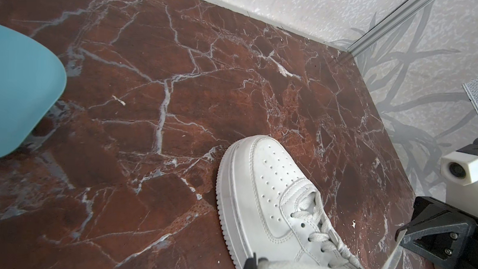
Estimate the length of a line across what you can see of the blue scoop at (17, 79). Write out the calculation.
True span ≈ 8.1 cm
Edge pixels: (17, 32), (17, 146)
Span in the image = 146 − 32 = 114 px
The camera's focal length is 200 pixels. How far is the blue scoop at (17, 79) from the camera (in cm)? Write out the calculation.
Depth = focal length × true span ÷ span in the image = 200 × 8.1 ÷ 114 = 14.2 cm
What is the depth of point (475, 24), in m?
0.54
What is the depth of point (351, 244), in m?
0.34
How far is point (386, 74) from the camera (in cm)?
69.8
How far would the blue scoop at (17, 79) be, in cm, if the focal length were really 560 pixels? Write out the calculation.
Depth = focal length × true span ÷ span in the image = 560 × 8.1 ÷ 114 = 39.8 cm
